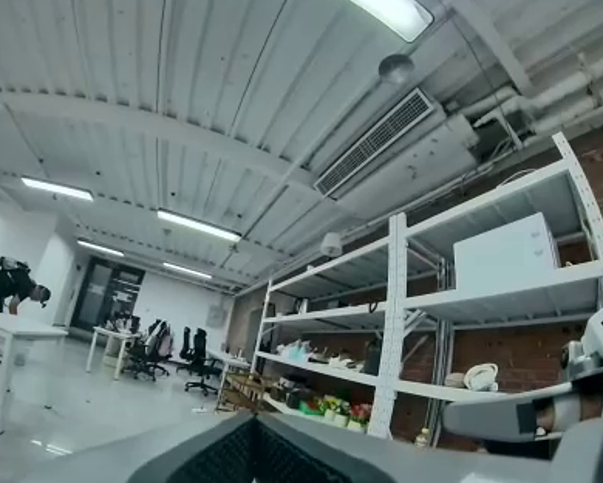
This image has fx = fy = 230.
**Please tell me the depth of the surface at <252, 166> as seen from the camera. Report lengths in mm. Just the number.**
2264

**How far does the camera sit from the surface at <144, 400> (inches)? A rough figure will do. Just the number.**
84

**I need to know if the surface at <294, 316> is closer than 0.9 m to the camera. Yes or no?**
no

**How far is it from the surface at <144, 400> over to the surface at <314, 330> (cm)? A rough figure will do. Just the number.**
250

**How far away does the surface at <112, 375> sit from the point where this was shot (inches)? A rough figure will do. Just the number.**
103

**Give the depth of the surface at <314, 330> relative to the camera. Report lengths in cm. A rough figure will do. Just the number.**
279

